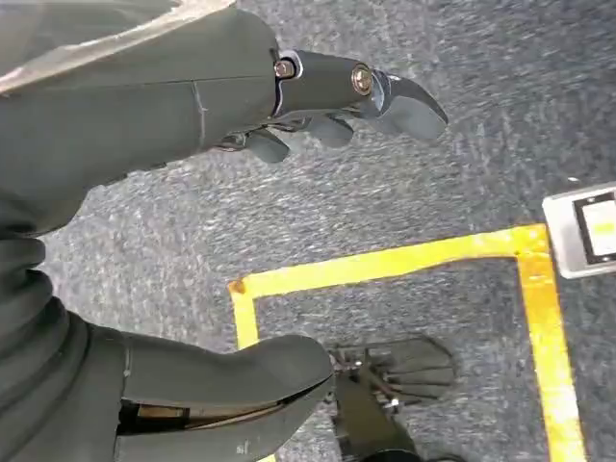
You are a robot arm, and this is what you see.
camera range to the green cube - Not in frame
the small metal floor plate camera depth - 55.0 centimetres
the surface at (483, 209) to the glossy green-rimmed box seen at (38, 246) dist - Not in frame
